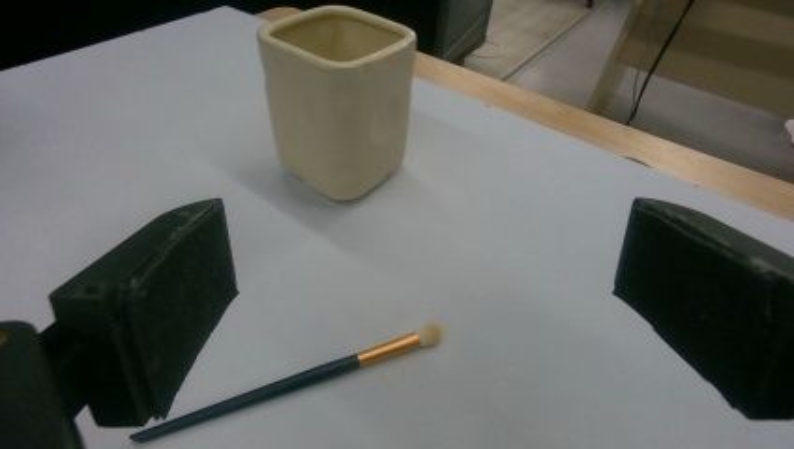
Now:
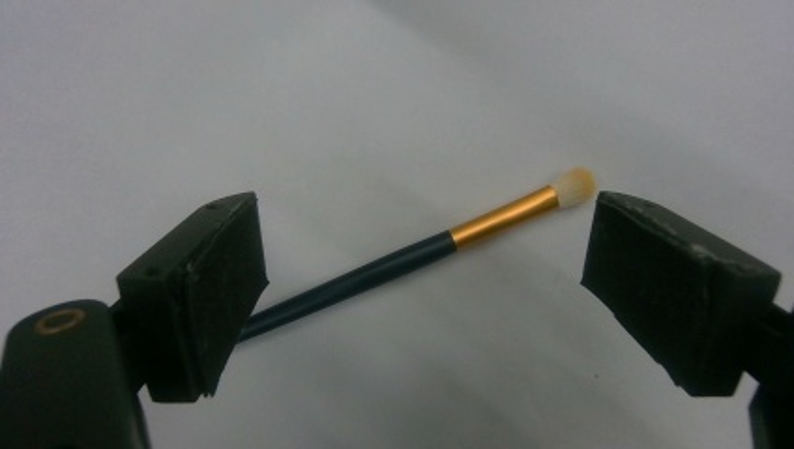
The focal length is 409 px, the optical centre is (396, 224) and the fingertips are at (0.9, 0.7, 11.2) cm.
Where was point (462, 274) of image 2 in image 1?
[362, 384]
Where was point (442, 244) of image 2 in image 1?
[350, 361]
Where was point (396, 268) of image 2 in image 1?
[317, 374]
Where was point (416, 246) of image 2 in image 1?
[329, 363]
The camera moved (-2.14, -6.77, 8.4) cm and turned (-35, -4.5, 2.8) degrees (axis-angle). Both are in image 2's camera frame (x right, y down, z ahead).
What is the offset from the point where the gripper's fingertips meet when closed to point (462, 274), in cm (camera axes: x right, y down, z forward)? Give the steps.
In image 1: (362, 384)
Lens distortion: small
With the camera's turn undone = (362, 384) rotated by (35, 4.5, -2.8) degrees = (397, 125)
Parallax in y = 125 - 274 = -149 px
Pixels from centre = 125 - 224 = -99 px
Depth = (focal length × move down - pixels from centre × move ahead) / parallax = (409 × (-6.77) - (-99) × 8.4) / (-149) = (-2768.93 - (-831.6)) / (-149) = -1937.33 / (-149) = 13.0 cm
Right of the camera = (x - centre x) × depth / focal length = (462 - 396) × 13.0 / 409 = 2.1 cm
Down from the camera = (y - centre y) × depth / focal length = (274 - 224) × 13.0 / 409 = 1.6 cm
Offset = (right, down, depth) - fingertips = (2.1, 1.6, 13.0) - (0.9, 0.7, 11.2) = (1.2, 0.9, 1.8) cm
Between the fingers? maybe
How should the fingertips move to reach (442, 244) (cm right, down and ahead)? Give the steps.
In image 1: (350, 361)
Lens distortion: small
With the camera's turn undone = (350, 361) rotated by (35, 4.5, -2.8) degrees = (384, 104)
Parallax in y = 104 - 244 = -140 px
Pixels from centre = 104 - 224 = -120 px
Depth = (focal length × move down - pixels from centre × move ahead) / parallax = (409 × (-6.77) - (-120) × 8.4) / (-140) = (-2768.93 - (-1008)) / (-140) = -1760.93 / (-140) = 12.6 cm
Right of the camera = (x - centre x) × depth / focal length = (442 - 396) × 12.6 / 409 = 1.4 cm
Down from the camera = (y - centre y) × depth / focal length = (244 - 224) × 12.6 / 409 = 0.6 cm
Offset = (right, down, depth) - fingertips = (1.4, 0.6, 12.6) - (0.9, 0.7, 11.2) = (0.5, -0.1, 1.4) cm
Between the fingers? maybe
